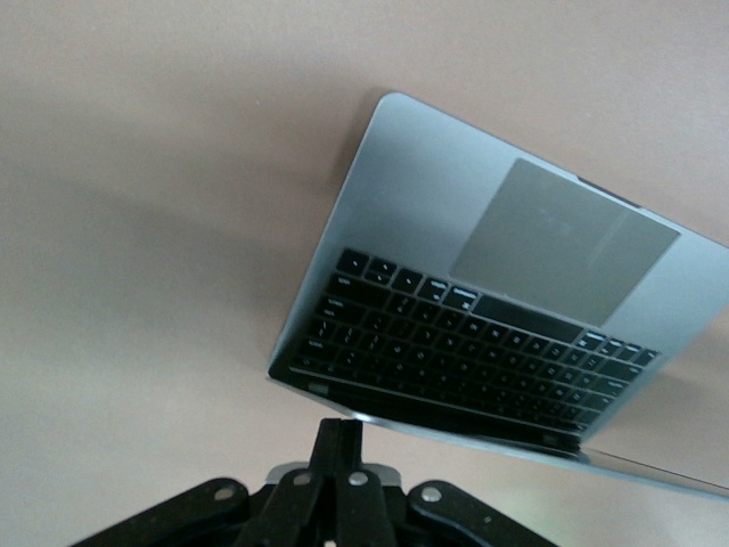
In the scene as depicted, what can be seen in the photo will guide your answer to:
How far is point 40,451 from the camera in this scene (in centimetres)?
33.9

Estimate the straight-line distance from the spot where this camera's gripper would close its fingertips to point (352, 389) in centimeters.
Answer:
17.1

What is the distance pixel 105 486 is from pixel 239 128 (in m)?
0.328

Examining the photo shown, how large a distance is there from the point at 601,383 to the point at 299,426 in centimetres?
25.3

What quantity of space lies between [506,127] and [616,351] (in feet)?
0.695

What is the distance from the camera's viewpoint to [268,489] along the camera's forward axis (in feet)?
0.415

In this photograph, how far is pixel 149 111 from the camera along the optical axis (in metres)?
0.220

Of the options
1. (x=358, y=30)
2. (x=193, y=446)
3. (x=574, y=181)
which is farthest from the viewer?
(x=193, y=446)

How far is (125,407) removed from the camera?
325 mm

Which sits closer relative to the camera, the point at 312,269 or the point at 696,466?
the point at 312,269

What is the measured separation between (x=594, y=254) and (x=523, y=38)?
147mm

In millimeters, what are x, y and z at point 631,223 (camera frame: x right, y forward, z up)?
(170, 283, 35)

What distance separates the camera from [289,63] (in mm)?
215

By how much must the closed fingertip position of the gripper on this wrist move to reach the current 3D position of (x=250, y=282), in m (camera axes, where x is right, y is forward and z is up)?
(-0.064, 0.115, 0.060)

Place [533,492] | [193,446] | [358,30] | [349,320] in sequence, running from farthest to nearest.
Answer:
[533,492] → [193,446] → [349,320] → [358,30]

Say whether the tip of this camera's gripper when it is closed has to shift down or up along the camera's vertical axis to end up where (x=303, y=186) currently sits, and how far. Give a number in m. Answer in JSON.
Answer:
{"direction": "up", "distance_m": 0.114}

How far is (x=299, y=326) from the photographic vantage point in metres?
0.297

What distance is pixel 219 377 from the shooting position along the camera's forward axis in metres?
0.319

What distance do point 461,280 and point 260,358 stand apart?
0.494 feet

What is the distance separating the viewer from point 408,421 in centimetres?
34.0

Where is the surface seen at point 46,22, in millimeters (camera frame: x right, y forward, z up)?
(-144, 196, 114)

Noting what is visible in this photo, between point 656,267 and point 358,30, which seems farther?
point 656,267

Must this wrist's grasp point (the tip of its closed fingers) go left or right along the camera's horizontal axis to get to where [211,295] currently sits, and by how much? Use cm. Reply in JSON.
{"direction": "left", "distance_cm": 9.0}

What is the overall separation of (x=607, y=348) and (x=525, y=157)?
0.597 feet

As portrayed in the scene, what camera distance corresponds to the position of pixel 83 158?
0.228 metres

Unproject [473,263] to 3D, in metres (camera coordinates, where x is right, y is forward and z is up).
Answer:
(0.068, 0.285, 0.010)

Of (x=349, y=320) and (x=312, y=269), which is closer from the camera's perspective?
(x=312, y=269)
